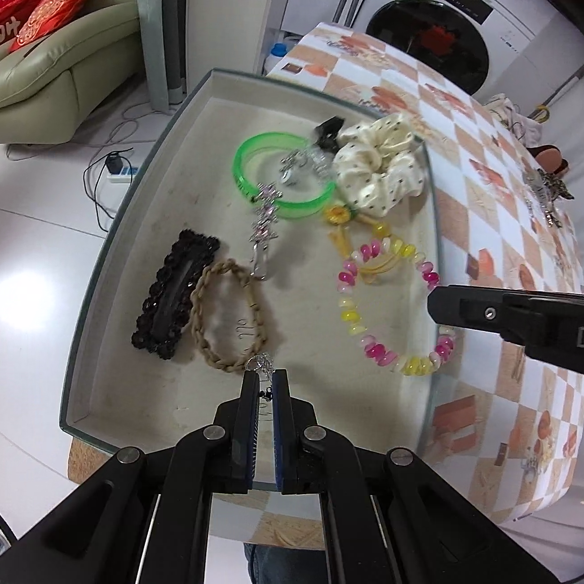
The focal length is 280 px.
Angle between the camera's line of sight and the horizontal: 68 deg
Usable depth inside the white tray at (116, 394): 26mm
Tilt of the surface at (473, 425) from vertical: 90 deg
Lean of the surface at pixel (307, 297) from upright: 90 deg
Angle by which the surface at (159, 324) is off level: 4 deg
